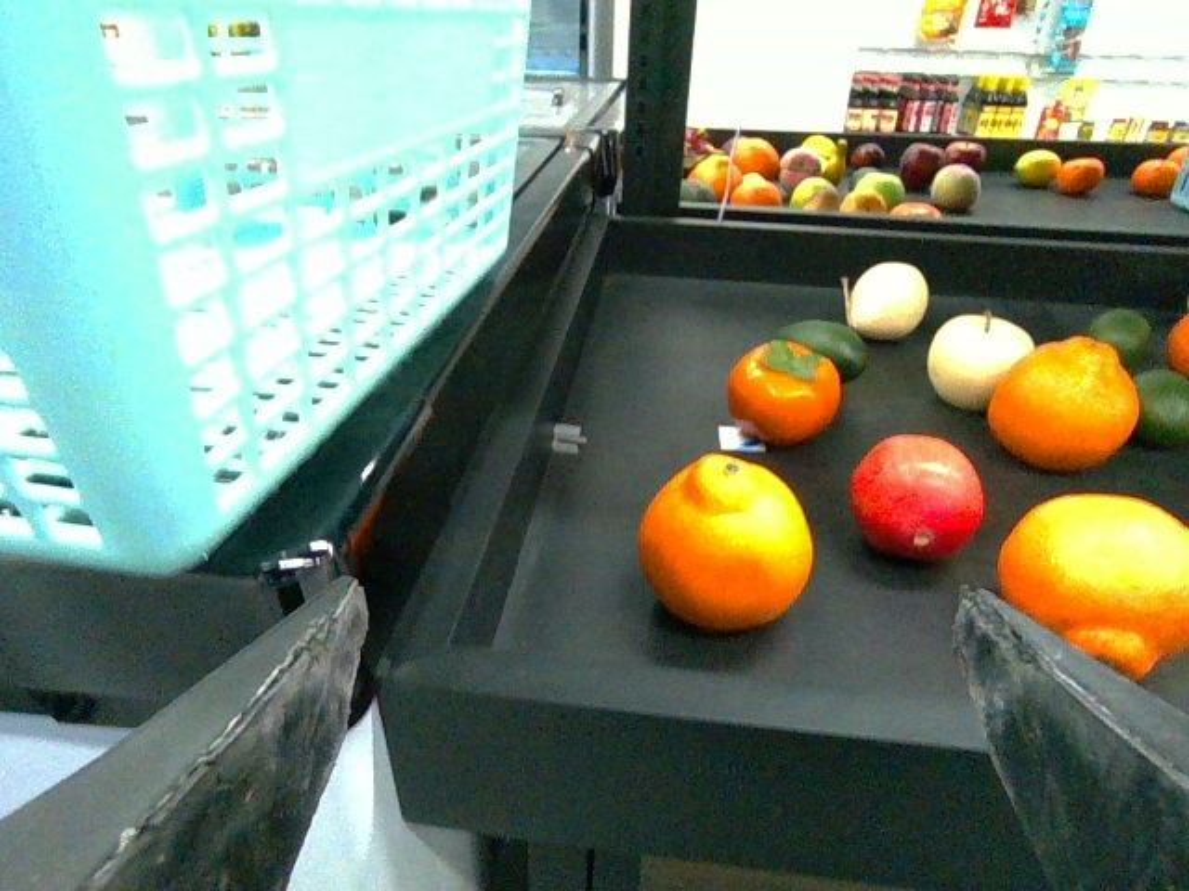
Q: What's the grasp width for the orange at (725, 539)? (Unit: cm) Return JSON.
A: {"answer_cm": 9.6}
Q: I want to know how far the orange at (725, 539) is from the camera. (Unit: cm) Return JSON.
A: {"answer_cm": 39.1}
